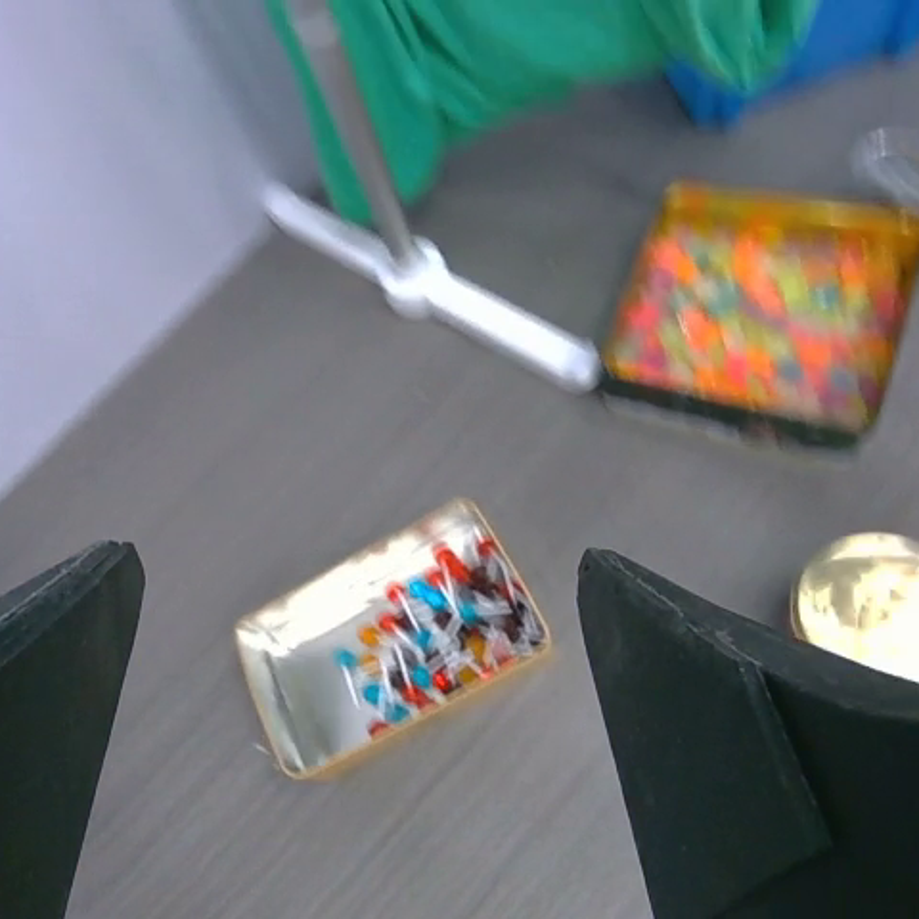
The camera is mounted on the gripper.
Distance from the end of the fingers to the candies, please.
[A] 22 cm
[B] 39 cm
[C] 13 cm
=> B
